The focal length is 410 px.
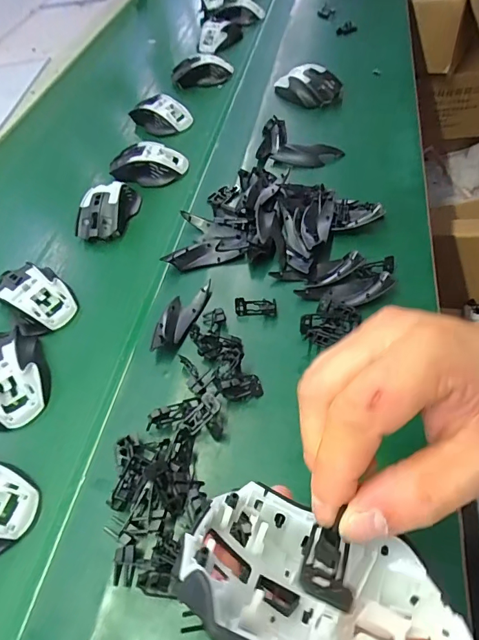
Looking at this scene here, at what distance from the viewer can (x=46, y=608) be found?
11.89 inches

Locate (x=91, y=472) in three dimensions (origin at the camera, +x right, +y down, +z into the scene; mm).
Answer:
(-128, 132, 360)

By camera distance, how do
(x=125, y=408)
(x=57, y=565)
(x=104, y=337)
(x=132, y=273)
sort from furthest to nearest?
1. (x=132, y=273)
2. (x=104, y=337)
3. (x=125, y=408)
4. (x=57, y=565)

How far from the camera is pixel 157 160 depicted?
57.6 centimetres

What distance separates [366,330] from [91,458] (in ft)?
0.927

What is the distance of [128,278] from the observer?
19.75 inches

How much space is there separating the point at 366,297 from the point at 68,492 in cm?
33.3

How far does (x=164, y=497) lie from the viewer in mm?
324

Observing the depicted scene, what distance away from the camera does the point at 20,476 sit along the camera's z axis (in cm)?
35.2

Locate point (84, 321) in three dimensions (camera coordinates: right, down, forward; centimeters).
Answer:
(-17.4, 0.2, 46.7)

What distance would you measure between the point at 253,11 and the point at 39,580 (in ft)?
3.280

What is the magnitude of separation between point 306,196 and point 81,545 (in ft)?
1.418

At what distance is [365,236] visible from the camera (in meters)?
0.488

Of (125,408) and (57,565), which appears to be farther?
(125,408)

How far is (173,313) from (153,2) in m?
1.076

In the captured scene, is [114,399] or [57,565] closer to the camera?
[57,565]

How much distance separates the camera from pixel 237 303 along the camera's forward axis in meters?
0.432

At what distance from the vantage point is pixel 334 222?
1.602 feet

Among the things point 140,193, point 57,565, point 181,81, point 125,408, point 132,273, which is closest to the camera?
point 57,565

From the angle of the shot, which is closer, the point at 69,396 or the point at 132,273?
the point at 69,396

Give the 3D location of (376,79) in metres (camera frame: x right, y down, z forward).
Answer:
(0.228, -0.402, 0.692)

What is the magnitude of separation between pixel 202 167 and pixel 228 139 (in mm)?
65

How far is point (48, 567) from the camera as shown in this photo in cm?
32.1
